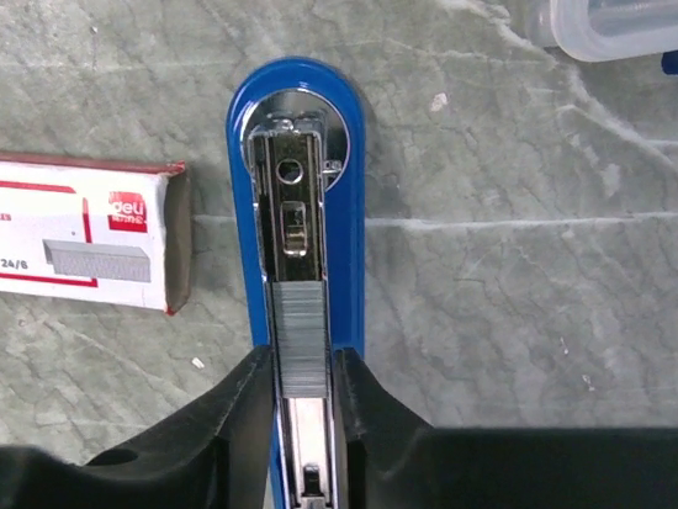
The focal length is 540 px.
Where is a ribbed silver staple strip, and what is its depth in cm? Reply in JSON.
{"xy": [298, 301], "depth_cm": 13.2}
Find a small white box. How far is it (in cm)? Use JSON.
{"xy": [52, 227], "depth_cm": 13.7}
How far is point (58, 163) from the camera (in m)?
0.138
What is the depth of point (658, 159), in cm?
14.9
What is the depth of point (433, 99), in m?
0.143
